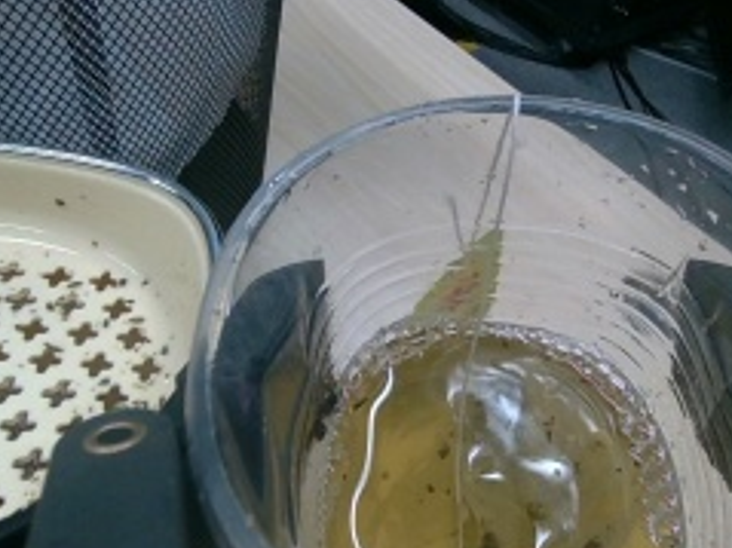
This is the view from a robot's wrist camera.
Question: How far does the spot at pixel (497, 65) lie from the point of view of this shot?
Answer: about 172.4 centimeters

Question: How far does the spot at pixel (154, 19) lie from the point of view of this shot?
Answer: about 22.9 centimeters

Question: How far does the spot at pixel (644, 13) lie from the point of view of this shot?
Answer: about 179.9 centimeters

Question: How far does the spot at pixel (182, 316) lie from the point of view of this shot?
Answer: about 19.1 centimeters

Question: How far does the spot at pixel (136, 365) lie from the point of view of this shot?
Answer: about 18.5 centimeters

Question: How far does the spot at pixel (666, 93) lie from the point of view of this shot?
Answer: about 174.1 centimeters

